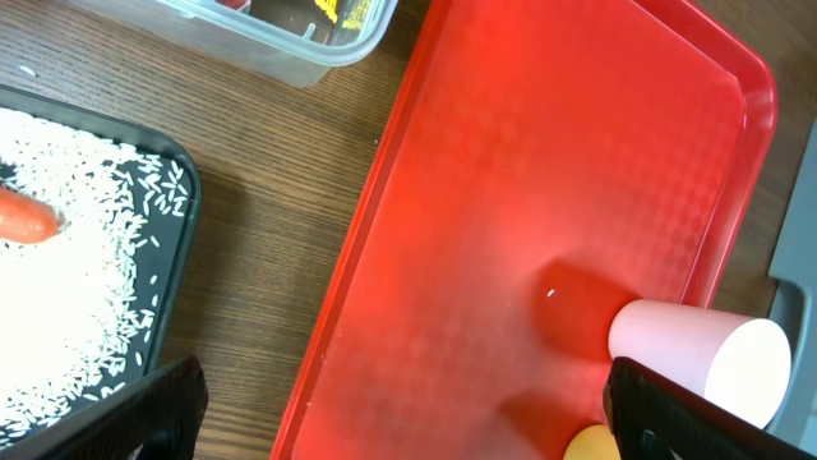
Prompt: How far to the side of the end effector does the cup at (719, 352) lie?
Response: 0.178 m to the right

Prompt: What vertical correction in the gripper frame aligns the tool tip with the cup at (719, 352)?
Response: 0.093 m down

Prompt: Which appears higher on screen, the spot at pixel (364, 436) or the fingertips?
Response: the fingertips

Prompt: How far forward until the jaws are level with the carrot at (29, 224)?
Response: 0.089 m

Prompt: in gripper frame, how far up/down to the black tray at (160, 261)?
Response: 0.034 m down

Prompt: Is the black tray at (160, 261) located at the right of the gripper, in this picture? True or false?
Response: false

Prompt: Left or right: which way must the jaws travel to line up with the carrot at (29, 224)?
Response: left

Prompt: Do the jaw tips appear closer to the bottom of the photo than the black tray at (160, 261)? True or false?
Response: true

